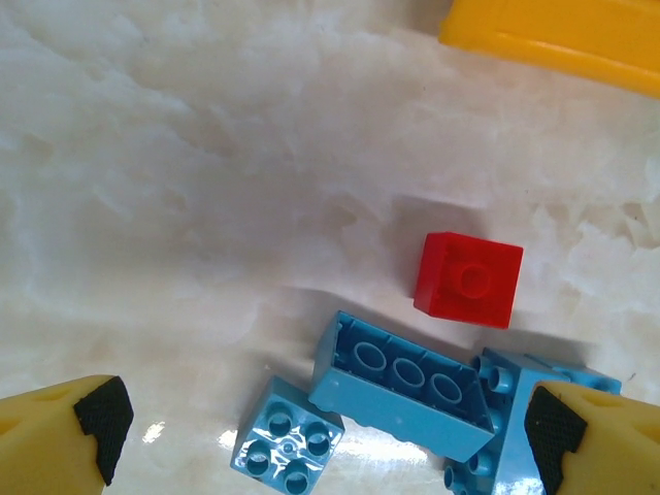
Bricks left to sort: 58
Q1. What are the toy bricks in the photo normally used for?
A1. Building things in play

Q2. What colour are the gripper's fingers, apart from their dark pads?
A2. The gripper's fingers are yellow.

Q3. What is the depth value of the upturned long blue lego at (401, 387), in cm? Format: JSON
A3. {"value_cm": 14.6}

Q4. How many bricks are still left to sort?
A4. There are 58 bricks left to sort.

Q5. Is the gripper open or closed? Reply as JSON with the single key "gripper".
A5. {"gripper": "open"}

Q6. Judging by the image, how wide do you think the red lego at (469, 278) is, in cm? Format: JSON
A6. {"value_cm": 3.7}

